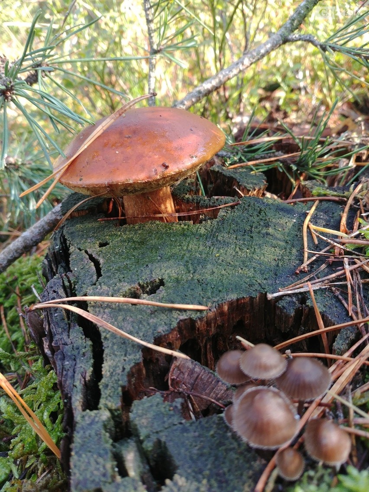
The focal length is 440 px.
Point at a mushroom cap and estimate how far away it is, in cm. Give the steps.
Position in the image: (141, 152)
Endpoints: (55, 169), (222, 132)
Span in the image = sqrt((222 - 55)**2 + (169 - 132)**2) = 171 px
True span ~ 6.5 cm
Depth = focal length * true span / span in the image = 440 * 6.5 / 171 = 16.7 cm
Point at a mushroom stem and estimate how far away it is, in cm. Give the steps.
Position in the image: (149, 206)
Endpoints: (124, 209), (173, 203)
Span in the image = sqrt((173 - 124)**2 + (209 - 203)**2) = 49 px
True span ~ 2.2 cm
Depth = focal length * true span / span in the image = 440 * 2.2 / 49 = 19.8 cm
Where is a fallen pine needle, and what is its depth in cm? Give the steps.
Position in the image: (120, 300)
Endpoints: (33, 304), (207, 307)
Span in the image = sqrt((207 - 33)**2 + (307 - 304)**2) = 174 px
True span ~ 5.9 cm
Depth = focal length * true span / span in the image = 440 * 5.9 / 174 = 14.9 cm
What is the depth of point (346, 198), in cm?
20.3
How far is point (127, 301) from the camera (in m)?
0.152
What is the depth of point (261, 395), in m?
0.110
